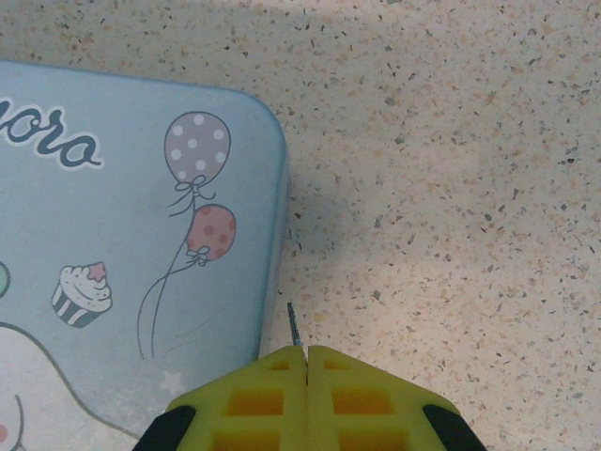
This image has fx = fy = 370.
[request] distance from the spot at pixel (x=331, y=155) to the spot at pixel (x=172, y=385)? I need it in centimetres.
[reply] 10.9 cm
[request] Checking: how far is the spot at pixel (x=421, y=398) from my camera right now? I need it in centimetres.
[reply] 6.6 cm
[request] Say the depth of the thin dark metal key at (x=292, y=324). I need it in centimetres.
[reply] 15.7 cm
